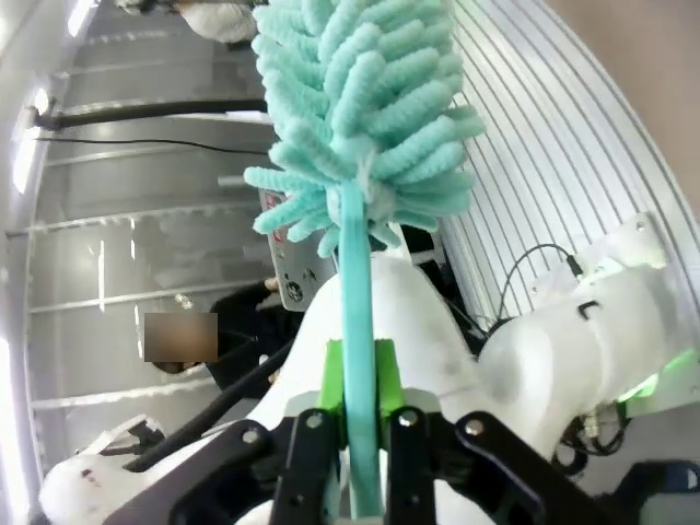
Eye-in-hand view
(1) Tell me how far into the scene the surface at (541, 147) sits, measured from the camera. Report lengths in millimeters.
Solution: Approximately 523 mm.
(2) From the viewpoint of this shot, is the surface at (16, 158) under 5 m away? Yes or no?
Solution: Yes.
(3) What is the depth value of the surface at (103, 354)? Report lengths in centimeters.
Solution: It's roughly 212.6 cm from the lens.
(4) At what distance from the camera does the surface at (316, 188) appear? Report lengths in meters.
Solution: About 0.148 m from the camera.
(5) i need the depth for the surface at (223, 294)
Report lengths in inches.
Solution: The camera is 102.1 in from the surface at (223, 294).
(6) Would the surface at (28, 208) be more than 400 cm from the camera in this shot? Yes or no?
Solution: No.
